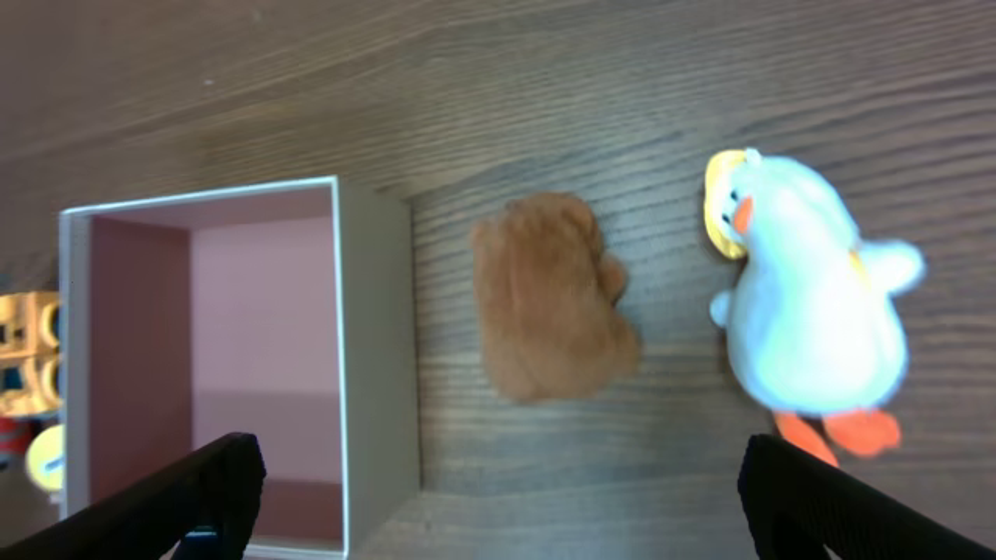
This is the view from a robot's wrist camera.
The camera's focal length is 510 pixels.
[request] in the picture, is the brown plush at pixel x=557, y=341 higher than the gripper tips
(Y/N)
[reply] Y
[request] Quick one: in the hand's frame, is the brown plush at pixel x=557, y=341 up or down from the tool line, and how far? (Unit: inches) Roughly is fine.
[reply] 2 in down
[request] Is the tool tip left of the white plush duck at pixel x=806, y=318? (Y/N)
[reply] Y
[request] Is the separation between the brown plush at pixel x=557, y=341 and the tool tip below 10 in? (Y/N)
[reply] Y
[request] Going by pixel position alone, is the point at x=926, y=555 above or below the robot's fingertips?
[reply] Below
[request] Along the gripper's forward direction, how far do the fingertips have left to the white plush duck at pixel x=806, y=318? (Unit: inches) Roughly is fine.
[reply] Approx. 5 in
